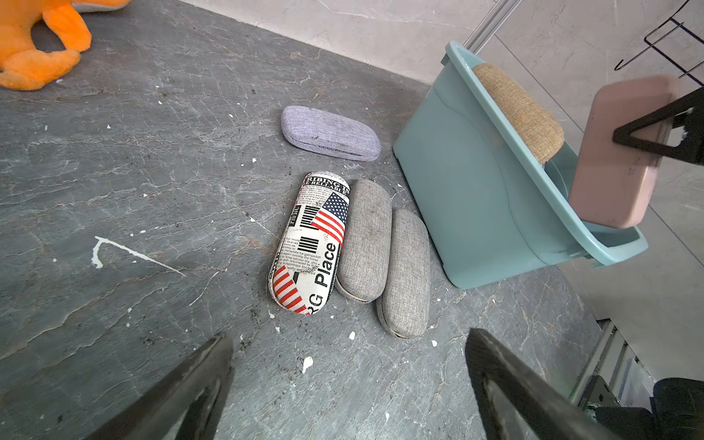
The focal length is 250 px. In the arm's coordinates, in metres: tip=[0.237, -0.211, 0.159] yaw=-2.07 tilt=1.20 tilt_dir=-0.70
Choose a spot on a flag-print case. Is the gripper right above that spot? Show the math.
Flag-print case: at (312, 244)
Going straight down, the gripper lands at: (265, 387)
Gap right in the image ≈ 0.014 m
Gap up in the image ≈ 0.109 m
Image right, in the arm's axes = (cos(yaw), sin(yaw)) = (cos(-2.07), sin(-2.07)) = (-0.479, -0.878)
Image up, in the arm's axes = (-sin(yaw), cos(yaw)) = (0.878, -0.479)
Move = gap right × image right + gap up × image up = 0.014 × (-0.479, -0.878) + 0.109 × (0.878, -0.479) = (0.089, -0.065) m
Goal = tip + move = (0.237, -0.211) + (0.089, -0.065) = (0.326, -0.276) m
Length of the move = √(0.089² + (-0.065)²) = 0.110 m
Lined up (within 0.02 m)? 0.110 ≥ 0.02, so no
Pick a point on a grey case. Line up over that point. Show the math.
Grey case: at (363, 239)
Going straight down, the gripper lands at: (265, 387)
Gap right in the image ≈ 0.072 m
Gap up in the image ≈ 0.129 m
Image right, in the arm's axes = (cos(yaw), sin(yaw)) = (cos(-2.07), sin(-2.07)) = (-0.479, -0.878)
Image up, in the arm's axes = (-sin(yaw), cos(yaw)) = (0.878, -0.479)
Move = gap right × image right + gap up × image up = 0.072 × (-0.479, -0.878) + 0.129 × (0.878, -0.479) = (0.079, -0.125) m
Goal = tip + move = (0.237, -0.211) + (0.079, -0.125) = (0.316, -0.336) m
Length of the move = √(0.079² + (-0.125)²) = 0.148 m
Lined up before moving (within 0.02 m)? 0.148 ≥ 0.02, so no
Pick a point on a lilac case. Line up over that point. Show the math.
Lilac case: at (329, 132)
Going straight down, the gripper lands at: (265, 387)
Gap right in the image ≈ 0.018 m
Gap up in the image ≈ 0.272 m
Image right, in the arm's axes = (cos(yaw), sin(yaw)) = (cos(-2.07), sin(-2.07)) = (-0.479, -0.878)
Image up, in the arm's axes = (-sin(yaw), cos(yaw)) = (0.878, -0.479)
Move = gap right × image right + gap up × image up = 0.018 × (-0.479, -0.878) + 0.272 × (0.878, -0.479) = (0.230, -0.146) m
Goal = tip + move = (0.237, -0.211) + (0.230, -0.146) = (0.467, -0.357) m
Length of the move = √(0.230² + (-0.146)²) = 0.272 m
Lined up before moving (within 0.02 m)? 0.272 ≥ 0.02, so no
